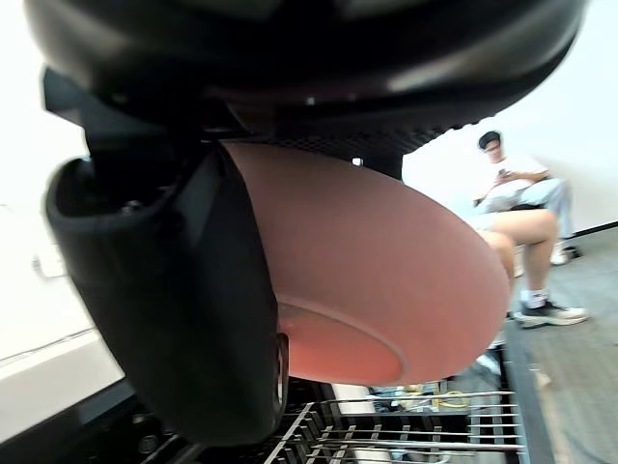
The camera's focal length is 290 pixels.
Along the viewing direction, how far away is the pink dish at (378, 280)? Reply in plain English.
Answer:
82 millimetres or so.
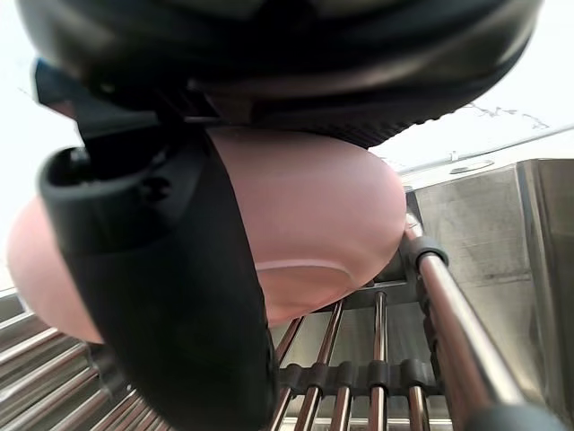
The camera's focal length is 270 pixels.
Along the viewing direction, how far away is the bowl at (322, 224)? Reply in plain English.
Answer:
81 millimetres or so.
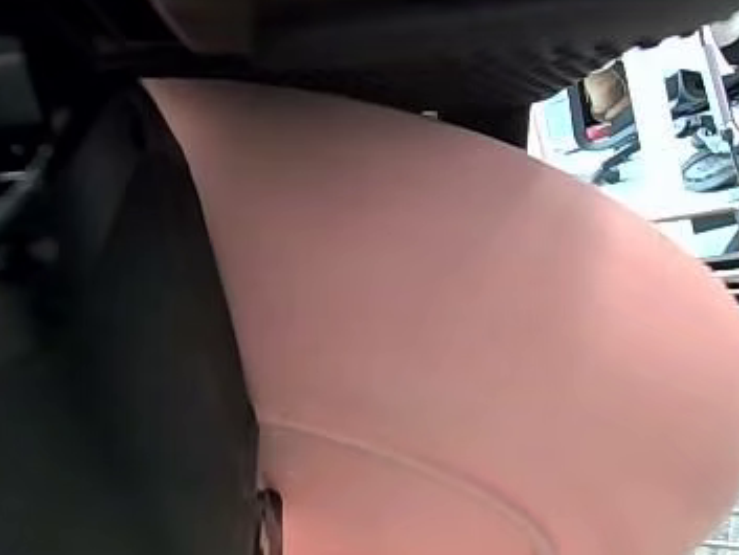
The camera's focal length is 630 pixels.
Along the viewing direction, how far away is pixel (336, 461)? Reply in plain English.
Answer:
102 millimetres or so.
